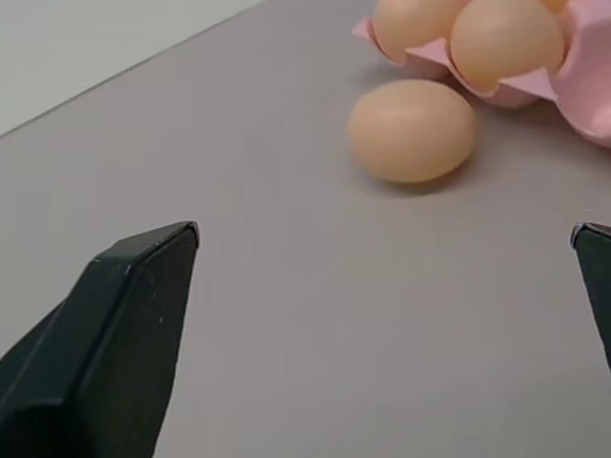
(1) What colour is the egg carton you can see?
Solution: Pink.
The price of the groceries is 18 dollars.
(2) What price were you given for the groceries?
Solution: 18 dollars.
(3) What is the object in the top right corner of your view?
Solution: It is an egg carton with eggs in it.
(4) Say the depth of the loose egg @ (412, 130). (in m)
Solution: 0.21
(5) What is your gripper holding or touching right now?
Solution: My gripper isn't holding or touching anything.
